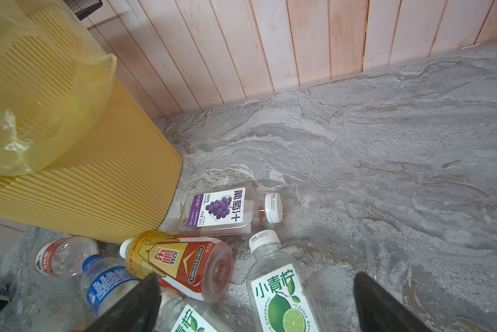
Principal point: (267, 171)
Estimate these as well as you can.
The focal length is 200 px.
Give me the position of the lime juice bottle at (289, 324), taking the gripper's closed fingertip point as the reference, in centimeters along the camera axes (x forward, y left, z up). [9.8, -3.5, -9.0]
